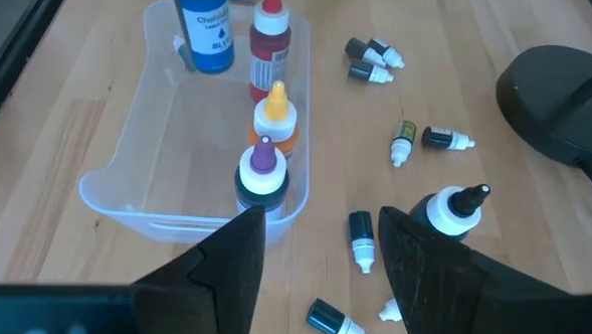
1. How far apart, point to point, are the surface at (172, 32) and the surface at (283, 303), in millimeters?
262 millimeters
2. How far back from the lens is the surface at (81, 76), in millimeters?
Maybe 331 millimeters.
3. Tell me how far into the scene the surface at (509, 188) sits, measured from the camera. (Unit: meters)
It's 0.31 meters away.
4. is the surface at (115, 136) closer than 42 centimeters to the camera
yes
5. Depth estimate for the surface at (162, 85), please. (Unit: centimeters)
Roughly 33 centimeters from the viewpoint.
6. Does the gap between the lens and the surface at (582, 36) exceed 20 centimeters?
yes
